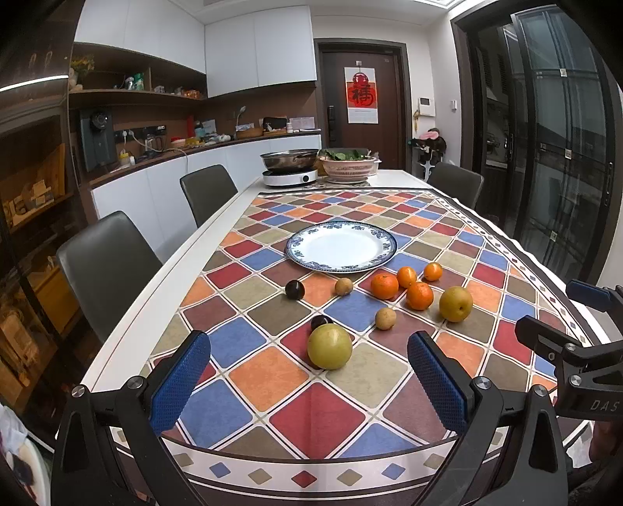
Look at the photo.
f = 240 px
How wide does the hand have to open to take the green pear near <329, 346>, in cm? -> 4.6 cm.
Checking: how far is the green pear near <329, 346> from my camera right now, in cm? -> 22.8 cm.
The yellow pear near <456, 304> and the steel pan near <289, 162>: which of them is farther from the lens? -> The steel pan.
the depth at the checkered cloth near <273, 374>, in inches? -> 9.6 in.
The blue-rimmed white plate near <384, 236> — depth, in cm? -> 49.0 cm.
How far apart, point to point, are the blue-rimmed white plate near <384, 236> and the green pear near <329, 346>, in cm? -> 32.9 cm.
